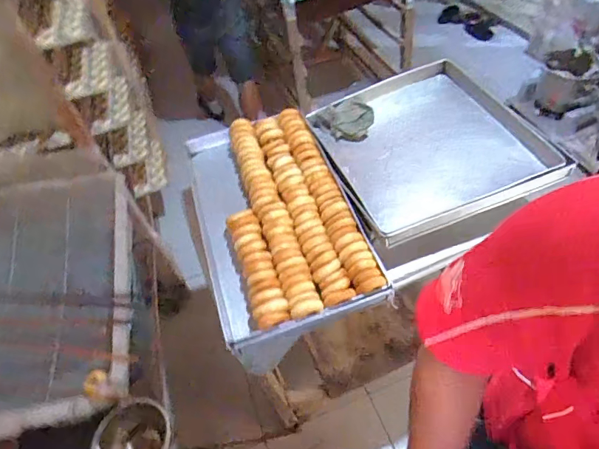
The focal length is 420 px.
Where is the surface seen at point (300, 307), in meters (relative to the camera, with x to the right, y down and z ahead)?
(0.004, 0.176, 0.885)

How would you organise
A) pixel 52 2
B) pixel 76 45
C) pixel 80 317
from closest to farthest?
1. pixel 80 317
2. pixel 52 2
3. pixel 76 45

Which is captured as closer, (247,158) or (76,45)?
(247,158)

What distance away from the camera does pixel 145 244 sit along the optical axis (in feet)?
5.00

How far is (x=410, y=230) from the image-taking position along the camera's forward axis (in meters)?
0.95

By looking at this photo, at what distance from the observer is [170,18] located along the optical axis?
2.26m

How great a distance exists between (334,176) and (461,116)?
0.43 metres

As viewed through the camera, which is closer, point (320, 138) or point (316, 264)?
point (316, 264)

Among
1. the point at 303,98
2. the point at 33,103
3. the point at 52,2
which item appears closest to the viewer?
the point at 33,103

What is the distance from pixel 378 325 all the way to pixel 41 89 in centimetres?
125.9

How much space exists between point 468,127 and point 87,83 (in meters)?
1.39

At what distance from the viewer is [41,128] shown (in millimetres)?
1252

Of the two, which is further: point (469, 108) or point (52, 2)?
point (52, 2)

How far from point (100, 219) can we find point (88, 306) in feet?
1.15

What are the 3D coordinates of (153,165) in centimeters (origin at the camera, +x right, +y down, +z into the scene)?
(-72.9, -29.4, 210.3)

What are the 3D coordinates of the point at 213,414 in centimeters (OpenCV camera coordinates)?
(-29.4, 65.7, 145.0)

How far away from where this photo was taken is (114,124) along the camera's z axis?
1.82 meters

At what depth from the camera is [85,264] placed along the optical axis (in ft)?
3.70

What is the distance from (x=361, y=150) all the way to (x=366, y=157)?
0.04m

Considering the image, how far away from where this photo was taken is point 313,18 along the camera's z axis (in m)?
2.23

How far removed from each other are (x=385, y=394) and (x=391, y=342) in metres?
0.18

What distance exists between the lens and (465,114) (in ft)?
3.97

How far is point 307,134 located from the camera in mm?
1196
